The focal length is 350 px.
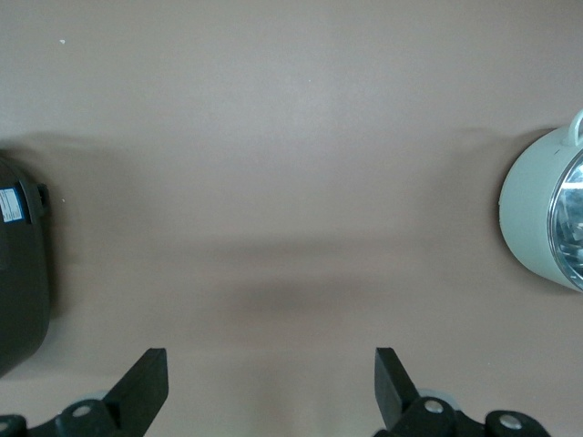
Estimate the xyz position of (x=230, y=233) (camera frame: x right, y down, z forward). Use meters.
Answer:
(-0.104, 0.018, 0.582)

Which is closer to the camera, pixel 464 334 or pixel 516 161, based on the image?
pixel 516 161

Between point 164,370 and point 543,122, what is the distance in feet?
2.07

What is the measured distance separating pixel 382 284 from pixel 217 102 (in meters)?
0.40

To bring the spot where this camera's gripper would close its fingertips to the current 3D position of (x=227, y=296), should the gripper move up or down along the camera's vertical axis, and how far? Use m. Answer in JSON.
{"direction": "down", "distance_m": 0.063}

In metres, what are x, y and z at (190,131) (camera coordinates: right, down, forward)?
(-0.163, -0.144, 0.556)

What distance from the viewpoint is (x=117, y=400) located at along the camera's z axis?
11.7cm

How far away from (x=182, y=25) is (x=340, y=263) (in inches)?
17.51

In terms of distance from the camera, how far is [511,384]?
0.62 m

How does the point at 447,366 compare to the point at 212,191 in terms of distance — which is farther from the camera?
the point at 447,366

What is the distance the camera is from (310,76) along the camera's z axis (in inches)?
21.29

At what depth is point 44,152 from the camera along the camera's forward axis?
566 millimetres

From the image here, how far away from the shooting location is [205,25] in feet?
1.74

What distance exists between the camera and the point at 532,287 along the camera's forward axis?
0.59 meters

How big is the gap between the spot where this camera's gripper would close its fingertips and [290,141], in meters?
0.43

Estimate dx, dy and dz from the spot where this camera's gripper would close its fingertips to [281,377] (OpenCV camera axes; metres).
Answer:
(-0.013, 0.212, 0.458)

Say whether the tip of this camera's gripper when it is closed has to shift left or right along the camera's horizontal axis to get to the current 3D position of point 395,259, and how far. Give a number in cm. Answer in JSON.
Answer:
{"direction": "right", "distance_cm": 17.8}

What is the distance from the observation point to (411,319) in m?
0.60

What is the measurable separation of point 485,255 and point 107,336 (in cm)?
66.1

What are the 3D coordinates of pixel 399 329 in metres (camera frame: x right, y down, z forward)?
(0.180, 0.183, 0.604)

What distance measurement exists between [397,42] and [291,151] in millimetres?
230

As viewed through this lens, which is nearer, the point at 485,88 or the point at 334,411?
the point at 485,88

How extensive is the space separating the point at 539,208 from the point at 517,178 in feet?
0.24

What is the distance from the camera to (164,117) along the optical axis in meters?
0.55

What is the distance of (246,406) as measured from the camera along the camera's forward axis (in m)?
0.63
